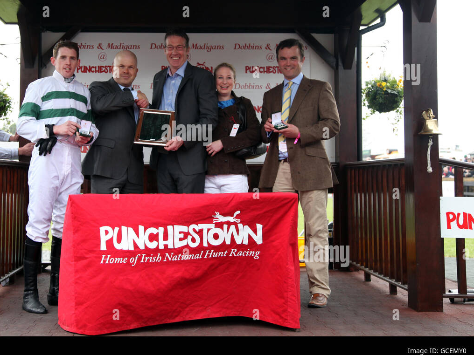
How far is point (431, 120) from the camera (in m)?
3.656
